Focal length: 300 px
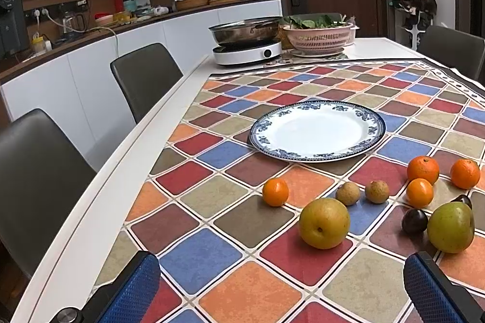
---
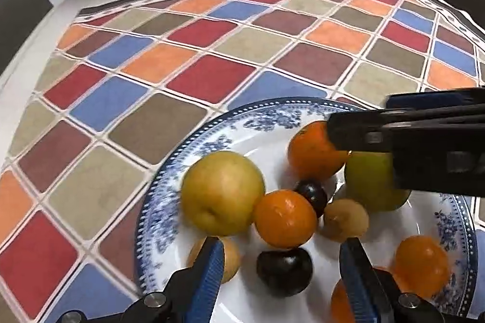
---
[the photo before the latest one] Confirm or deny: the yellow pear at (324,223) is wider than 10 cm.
no

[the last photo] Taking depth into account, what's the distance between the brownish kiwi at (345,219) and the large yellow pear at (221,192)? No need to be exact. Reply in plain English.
Between the brownish kiwi at (345,219) and the large yellow pear at (221,192), the distance is 7 cm.

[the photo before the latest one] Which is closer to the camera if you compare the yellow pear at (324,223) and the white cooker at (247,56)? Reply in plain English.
Of the yellow pear at (324,223) and the white cooker at (247,56), nearest the camera position is the yellow pear.

